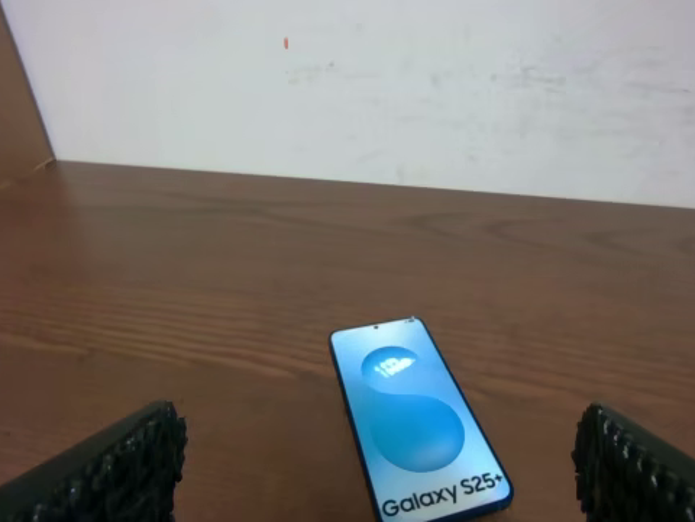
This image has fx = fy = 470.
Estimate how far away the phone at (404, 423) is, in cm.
29.6
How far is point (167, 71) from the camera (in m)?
0.581
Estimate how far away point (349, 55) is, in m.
0.545
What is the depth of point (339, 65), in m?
0.552
